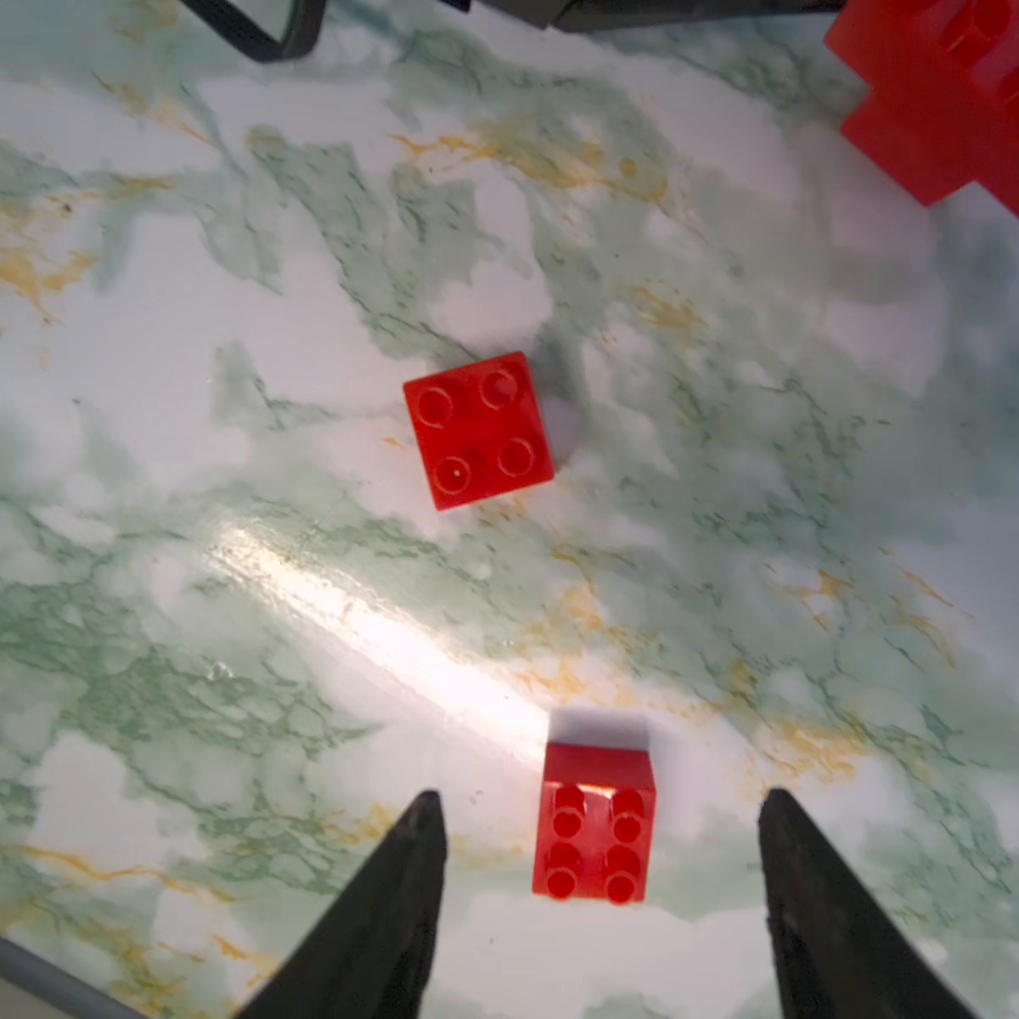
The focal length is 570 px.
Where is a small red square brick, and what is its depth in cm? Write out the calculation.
Position in the image: (474, 408)
Edges: (419, 447), (539, 415)
Span in pixels = √((539 − 419)² + (447 − 415)²) = 124 px
Actual span ≈ 3.2 cm
Distance from the camera = focal length × actual span ÷ span in pixels = 570 × 3.2 ÷ 124 = 14.7 cm
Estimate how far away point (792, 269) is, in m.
0.164
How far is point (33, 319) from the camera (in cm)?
15.7
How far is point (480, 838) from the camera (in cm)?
17.8
